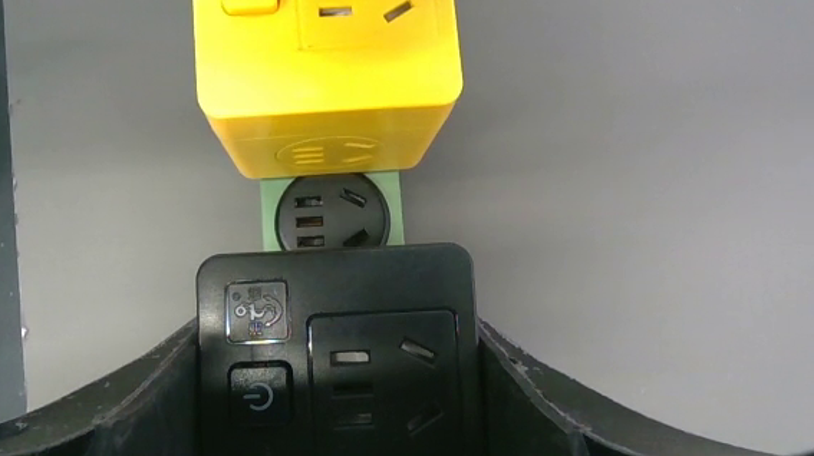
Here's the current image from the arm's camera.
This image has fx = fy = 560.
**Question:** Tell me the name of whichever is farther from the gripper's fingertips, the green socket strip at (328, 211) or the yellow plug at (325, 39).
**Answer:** The yellow plug

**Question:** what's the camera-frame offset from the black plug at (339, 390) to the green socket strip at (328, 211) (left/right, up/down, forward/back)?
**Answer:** 0.2 in to the left, 1.6 in up, 2.5 in forward

